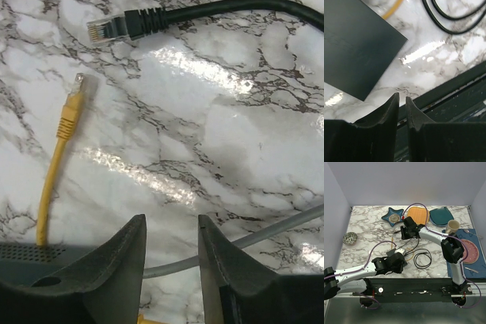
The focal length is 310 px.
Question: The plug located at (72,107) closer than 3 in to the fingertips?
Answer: No

